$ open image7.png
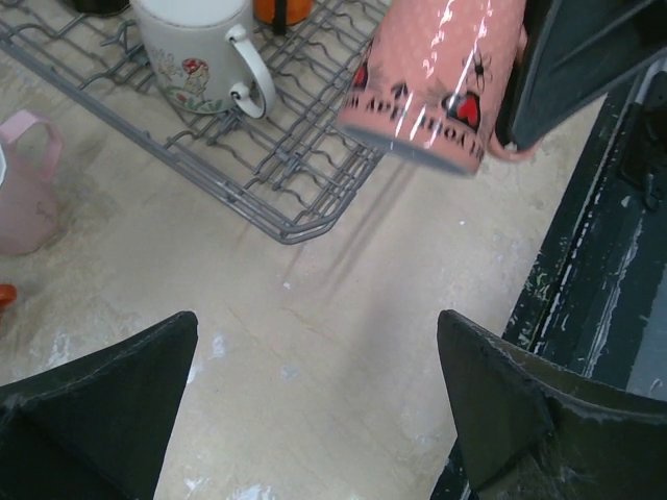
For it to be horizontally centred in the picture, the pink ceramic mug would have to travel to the right.
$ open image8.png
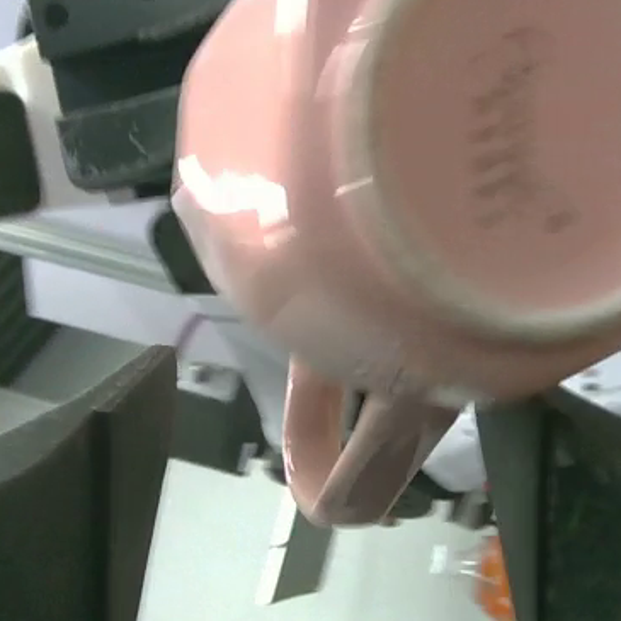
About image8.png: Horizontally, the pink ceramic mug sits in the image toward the right.
